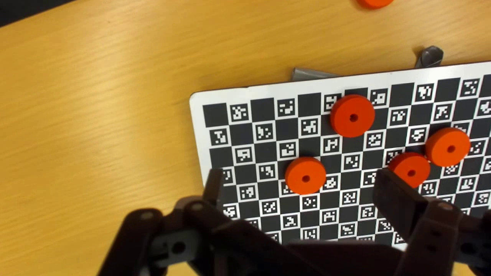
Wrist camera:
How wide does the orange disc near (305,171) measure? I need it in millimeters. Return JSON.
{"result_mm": 37}
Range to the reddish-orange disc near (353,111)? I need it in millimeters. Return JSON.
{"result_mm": 233}
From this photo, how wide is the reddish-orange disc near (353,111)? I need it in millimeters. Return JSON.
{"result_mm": 37}
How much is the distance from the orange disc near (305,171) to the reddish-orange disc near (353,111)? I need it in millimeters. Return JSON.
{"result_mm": 65}
